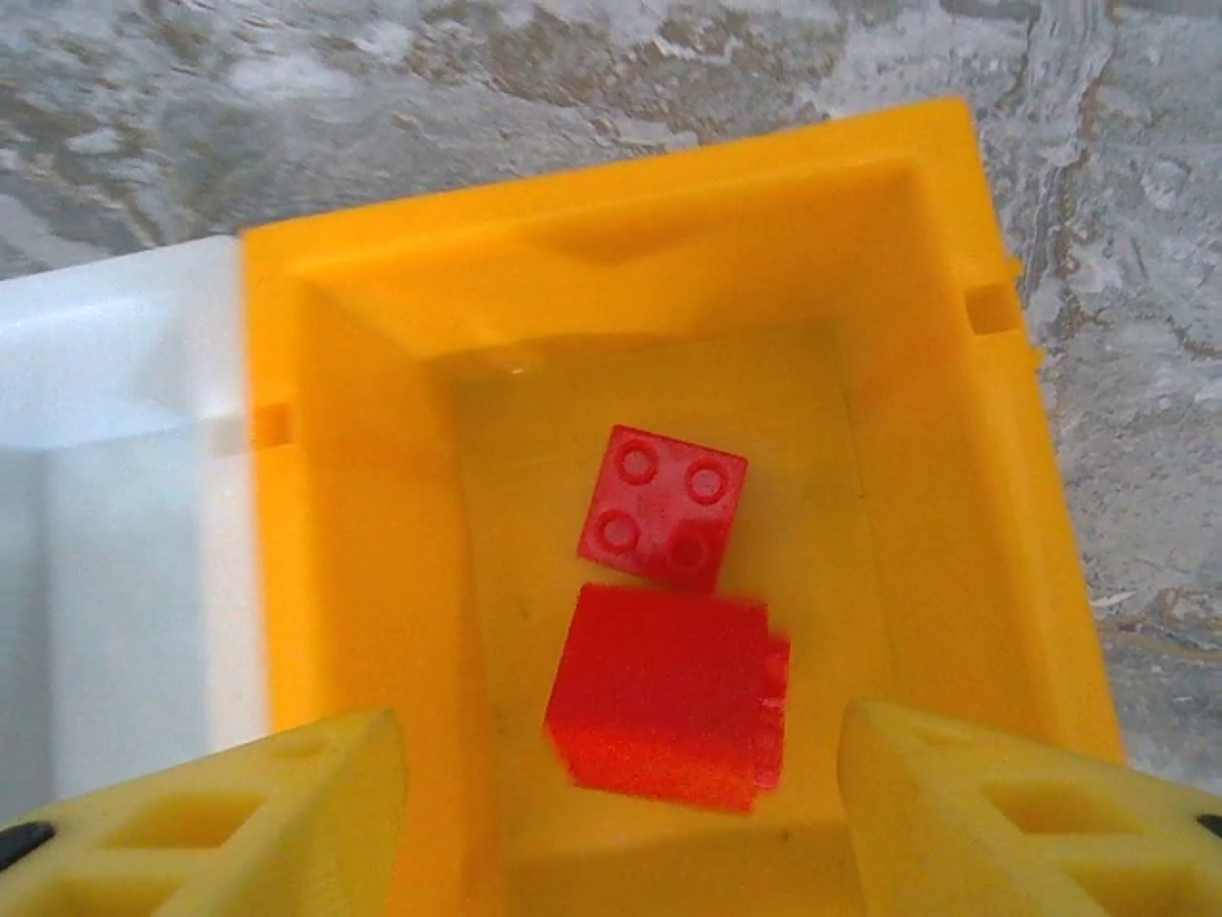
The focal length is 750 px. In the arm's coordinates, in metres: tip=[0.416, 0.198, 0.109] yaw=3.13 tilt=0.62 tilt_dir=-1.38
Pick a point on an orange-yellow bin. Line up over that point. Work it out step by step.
Orange-yellow bin: pixel (306, 478)
Spot straight below the gripper: (653, 694)
Gap right in the picture ~ -0.051 m
Gap up in the picture ~ 0.036 m
Picture right, in the arm's axes = (cos(yaw), sin(yaw)) = (cos(3.13), sin(3.13)) = (-1.000, 0.012)
Picture up, in the arm's axes = (-sin(yaw), cos(yaw)) = (-0.012, -1.000)
Move = gap right * picture right + gap up * picture up = -0.051 * (-1.000, 0.012) + 0.036 * (-0.012, -1.000) = (0.051, -0.037) m
Goal = tip + move = (0.416, 0.198) + (0.051, -0.037) = (0.467, 0.161) m
Distance to move = sqrt(0.051**2 + (-0.037)**2) = 0.063 m
Lined up before the move (within 0.02 m)? 0.063 >= 0.02, so no
